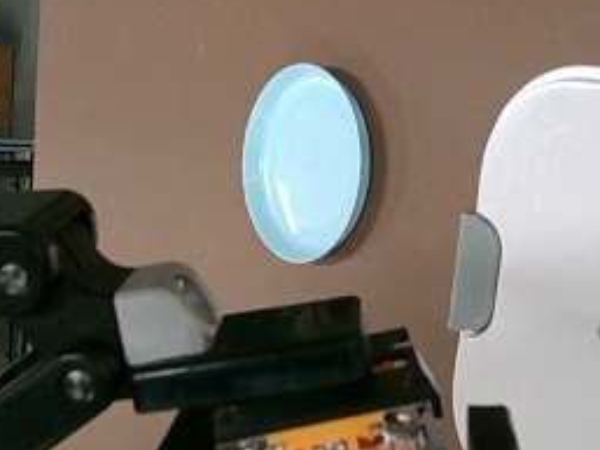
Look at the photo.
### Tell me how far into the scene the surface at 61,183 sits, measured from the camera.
1.288 m.

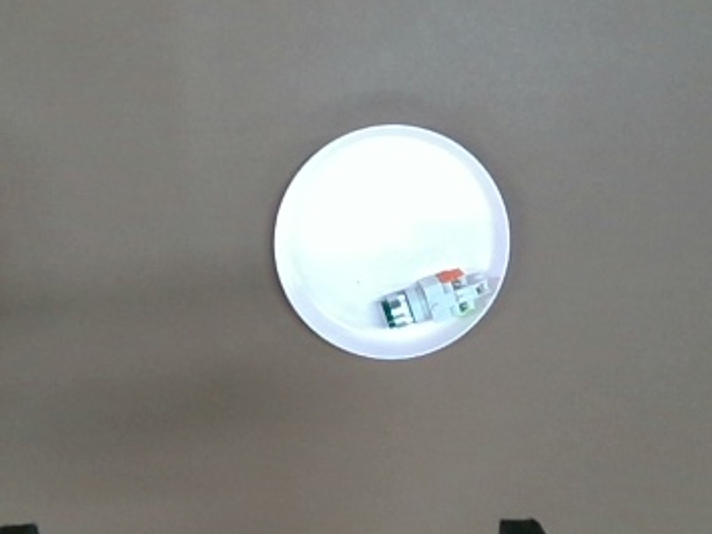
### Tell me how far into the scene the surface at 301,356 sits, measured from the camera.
0.639 m.

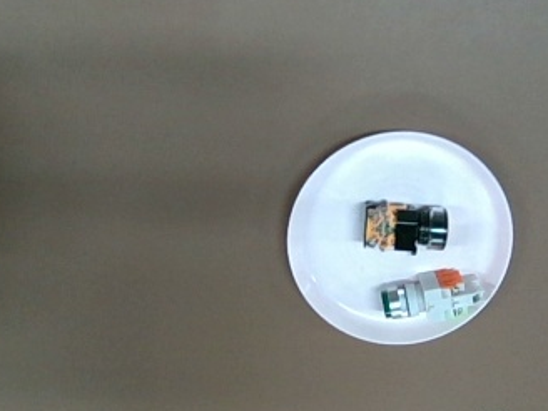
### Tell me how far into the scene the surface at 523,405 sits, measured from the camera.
0.577 m.

